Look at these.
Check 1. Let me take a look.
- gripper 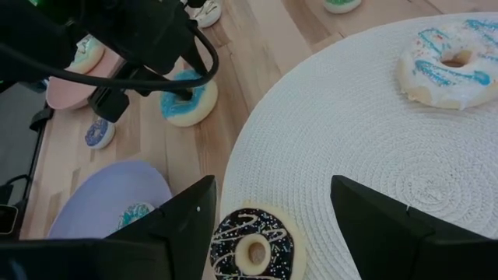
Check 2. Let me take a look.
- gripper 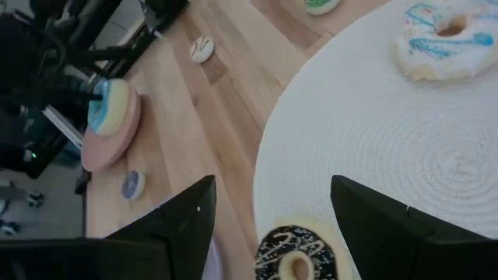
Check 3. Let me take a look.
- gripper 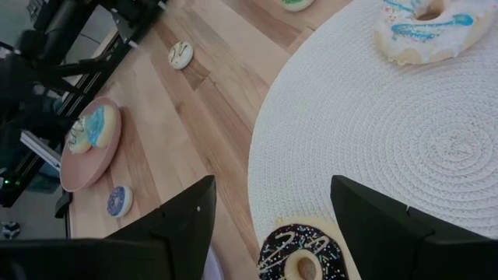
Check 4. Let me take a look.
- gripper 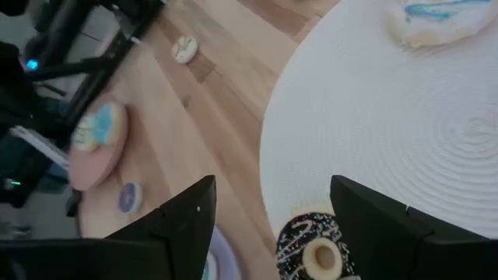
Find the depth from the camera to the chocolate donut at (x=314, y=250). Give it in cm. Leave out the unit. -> 20.1
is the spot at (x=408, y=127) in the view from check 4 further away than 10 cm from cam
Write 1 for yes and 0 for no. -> 1
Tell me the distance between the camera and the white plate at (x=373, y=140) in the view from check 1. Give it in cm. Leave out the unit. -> 23.1
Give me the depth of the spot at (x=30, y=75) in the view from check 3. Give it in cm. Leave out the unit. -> 36.8
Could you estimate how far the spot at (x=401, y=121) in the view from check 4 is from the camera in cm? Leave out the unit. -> 21.2
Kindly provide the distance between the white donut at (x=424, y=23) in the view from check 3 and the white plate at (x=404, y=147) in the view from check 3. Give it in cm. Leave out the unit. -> 10.0
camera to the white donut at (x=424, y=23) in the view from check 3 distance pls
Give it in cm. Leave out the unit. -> 19.8
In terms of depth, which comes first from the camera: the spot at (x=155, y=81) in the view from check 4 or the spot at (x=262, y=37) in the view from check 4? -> spot at (x=262, y=37) in the view from check 4
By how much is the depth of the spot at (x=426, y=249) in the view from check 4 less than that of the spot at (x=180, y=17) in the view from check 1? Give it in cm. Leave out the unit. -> 15.4
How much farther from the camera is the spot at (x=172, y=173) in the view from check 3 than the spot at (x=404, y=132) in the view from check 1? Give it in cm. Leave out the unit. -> 13.6
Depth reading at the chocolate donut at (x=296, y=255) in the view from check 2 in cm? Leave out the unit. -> 20.9
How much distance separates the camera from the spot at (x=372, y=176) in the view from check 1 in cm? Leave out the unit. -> 21.8
